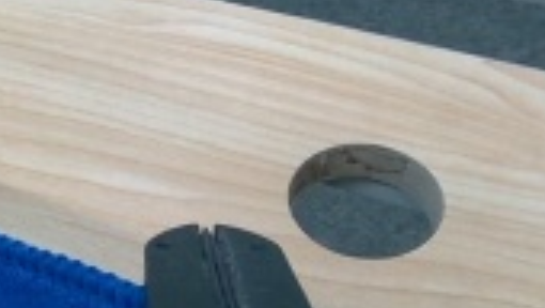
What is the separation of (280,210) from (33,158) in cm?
9.3

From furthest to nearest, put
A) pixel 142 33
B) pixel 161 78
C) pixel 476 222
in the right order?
pixel 142 33 → pixel 161 78 → pixel 476 222

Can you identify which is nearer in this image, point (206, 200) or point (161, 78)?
point (206, 200)

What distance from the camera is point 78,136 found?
0.259m

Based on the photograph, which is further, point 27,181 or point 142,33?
point 142,33

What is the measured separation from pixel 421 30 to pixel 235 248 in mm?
1212

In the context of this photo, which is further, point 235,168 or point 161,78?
point 161,78

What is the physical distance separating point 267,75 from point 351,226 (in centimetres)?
7.7

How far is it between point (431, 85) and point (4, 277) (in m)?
0.172

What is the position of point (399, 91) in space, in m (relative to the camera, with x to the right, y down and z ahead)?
(0.045, -0.022, 0.277)

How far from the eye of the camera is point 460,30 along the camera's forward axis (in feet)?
4.160

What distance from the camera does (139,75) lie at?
28.3 cm

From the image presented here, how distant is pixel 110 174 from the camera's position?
24.6cm

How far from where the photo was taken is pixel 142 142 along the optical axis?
25.7cm

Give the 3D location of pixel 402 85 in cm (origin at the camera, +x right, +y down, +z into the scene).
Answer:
(4.7, -2.5, 28.0)

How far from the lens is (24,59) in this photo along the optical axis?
0.290 m

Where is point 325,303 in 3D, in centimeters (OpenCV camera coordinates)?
(1.5, 4.5, 21.2)

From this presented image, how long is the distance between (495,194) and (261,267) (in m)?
0.165

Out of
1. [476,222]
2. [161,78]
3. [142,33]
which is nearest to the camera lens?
[476,222]

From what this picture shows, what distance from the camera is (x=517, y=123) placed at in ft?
0.873

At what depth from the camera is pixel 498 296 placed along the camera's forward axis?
216 mm

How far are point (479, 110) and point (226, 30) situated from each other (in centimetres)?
10.5

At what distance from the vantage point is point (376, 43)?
0.297 metres
